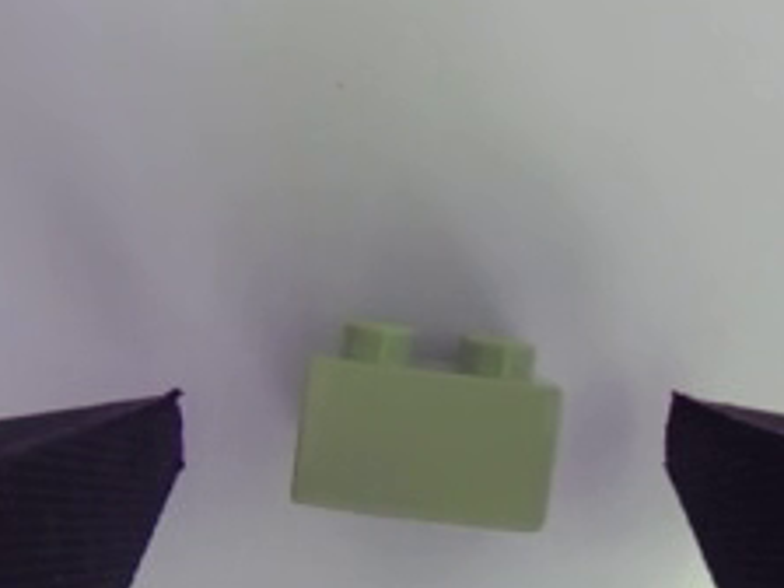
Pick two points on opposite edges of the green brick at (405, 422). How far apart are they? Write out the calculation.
True size ≈ 3.0 cm
Endpoints: (304, 411), (554, 439)
Apparent size = √((554 - 304)² + (439 - 411)²) = 252 px
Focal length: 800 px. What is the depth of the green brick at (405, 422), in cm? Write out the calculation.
Depth = focal length × true size / apparent size = 800 × 3.0 / 252 = 9.5 cm
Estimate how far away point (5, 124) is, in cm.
13.0
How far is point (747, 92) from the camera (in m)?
0.131
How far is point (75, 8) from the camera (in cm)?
13.2
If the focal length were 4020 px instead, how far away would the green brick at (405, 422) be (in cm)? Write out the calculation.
Depth = focal length × true size / apparent size = 4020 × 3.0 / 252 = 47.9 cm
